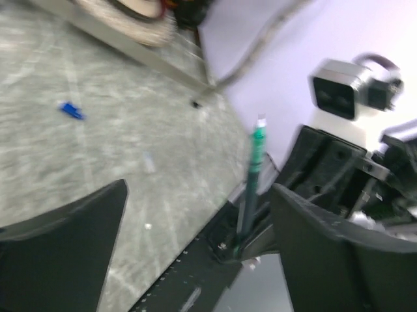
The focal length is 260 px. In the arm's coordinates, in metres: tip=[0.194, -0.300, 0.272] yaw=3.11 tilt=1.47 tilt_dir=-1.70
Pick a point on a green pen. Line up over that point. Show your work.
Green pen: pixel (255, 169)
Going straight down, the gripper lands at: (48, 247)
Offset right in the picture ~ 0.030 m
Offset up in the picture ~ 0.017 m
Picture right, in the arm's axes = (cos(yaw), sin(yaw)) = (cos(3.11), sin(3.11)) = (-1.000, 0.032)
Picture up, in the arm's axes = (-sin(yaw), cos(yaw)) = (-0.032, -1.000)
Move = offset right * picture right + offset up * picture up = 0.030 * (-1.000, 0.032) + 0.017 * (-0.032, -1.000) = (-0.031, -0.016) m
Goal = tip + move = (0.194, -0.300) + (-0.031, -0.016) = (0.163, -0.316) m
Length of the move = sqrt((-0.031)**2 + (-0.016)**2) = 0.035 m
Lined up before the move (within 0.02 m)? 0.035 >= 0.02, so no
